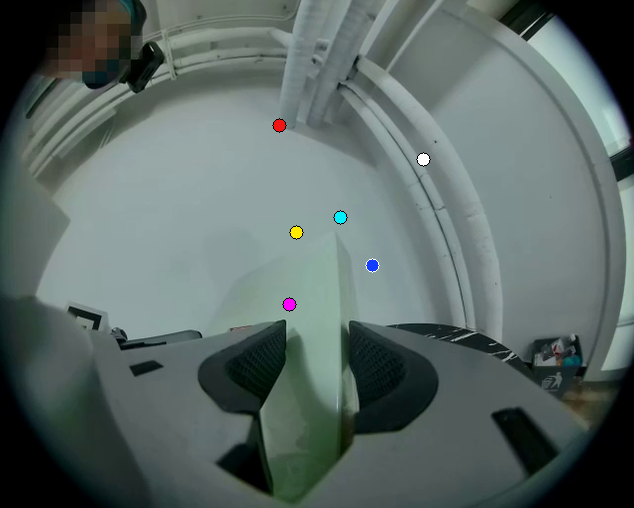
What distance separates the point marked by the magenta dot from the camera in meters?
0.131 m

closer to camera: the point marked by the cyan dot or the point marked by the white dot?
the point marked by the white dot

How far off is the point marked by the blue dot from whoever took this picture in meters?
0.760 m

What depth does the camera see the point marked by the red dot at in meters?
0.774 m

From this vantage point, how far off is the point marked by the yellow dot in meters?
0.682 m

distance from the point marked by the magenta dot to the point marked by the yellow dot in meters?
0.571 m

